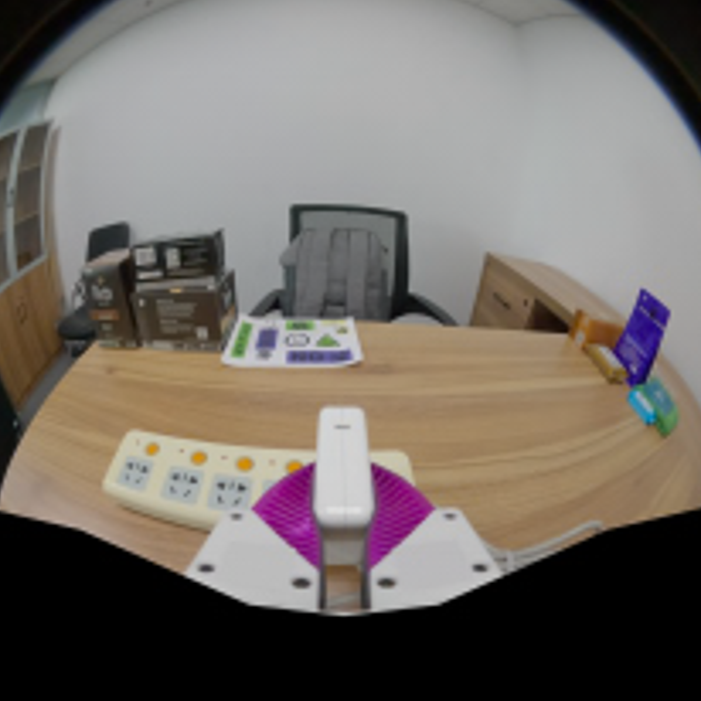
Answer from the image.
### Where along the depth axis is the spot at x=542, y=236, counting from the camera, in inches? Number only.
51.9

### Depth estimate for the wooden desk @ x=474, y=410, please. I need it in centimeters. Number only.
34.3

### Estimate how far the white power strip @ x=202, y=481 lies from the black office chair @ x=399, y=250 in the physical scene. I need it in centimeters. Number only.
95.0

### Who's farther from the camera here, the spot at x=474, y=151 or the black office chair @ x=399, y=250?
spot at x=474, y=151

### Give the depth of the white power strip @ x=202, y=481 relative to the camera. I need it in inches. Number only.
7.7

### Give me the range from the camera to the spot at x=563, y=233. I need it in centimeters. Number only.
114.8

